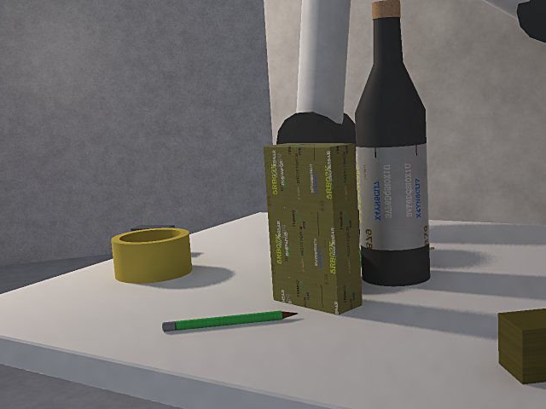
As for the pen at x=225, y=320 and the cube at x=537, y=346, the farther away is the pen.
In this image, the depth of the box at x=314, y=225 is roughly 0.652 m.
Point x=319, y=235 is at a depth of 0.649 m.
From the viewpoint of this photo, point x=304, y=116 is 0.953 m away.
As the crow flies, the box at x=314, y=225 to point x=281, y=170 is 0.065 m.
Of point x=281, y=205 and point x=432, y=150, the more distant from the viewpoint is point x=432, y=150.
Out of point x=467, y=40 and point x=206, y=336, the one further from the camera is point x=467, y=40.
